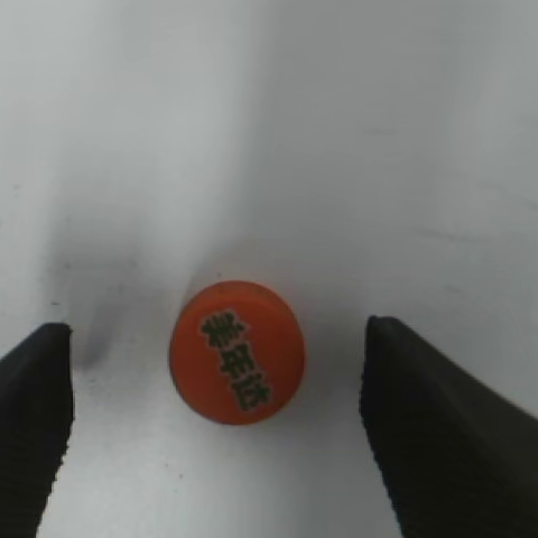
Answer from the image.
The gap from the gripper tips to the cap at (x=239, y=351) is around 1.3 centimetres.
